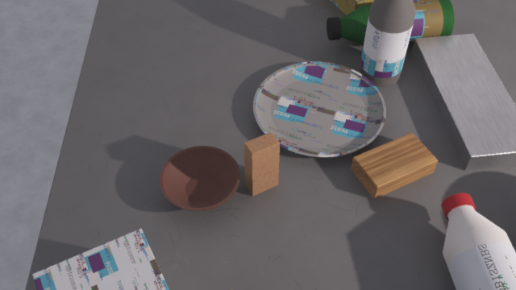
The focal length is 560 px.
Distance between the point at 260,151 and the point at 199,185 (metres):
0.096 m
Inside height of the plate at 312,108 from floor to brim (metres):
0.010 m
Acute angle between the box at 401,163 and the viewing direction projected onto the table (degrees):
63°
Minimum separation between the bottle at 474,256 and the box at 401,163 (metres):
0.050 m
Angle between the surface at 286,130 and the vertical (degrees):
90°
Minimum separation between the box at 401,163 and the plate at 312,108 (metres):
0.012 m
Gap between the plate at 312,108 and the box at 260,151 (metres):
0.031 m
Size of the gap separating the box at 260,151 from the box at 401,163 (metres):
0.085 m
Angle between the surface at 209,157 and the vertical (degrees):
44°
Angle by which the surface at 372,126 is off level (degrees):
21°
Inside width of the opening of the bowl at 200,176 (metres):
0.079 m
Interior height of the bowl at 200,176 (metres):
0.021 m
